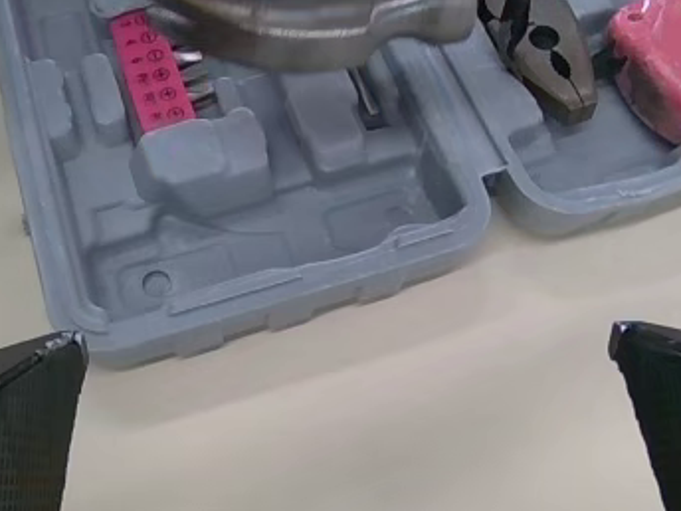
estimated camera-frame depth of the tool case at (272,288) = 19.9 cm.
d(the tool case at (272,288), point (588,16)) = 14.2 cm.
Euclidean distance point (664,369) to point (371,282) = 12.0 cm.
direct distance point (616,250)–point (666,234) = 1.7 cm.
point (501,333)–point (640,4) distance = 11.5 cm.
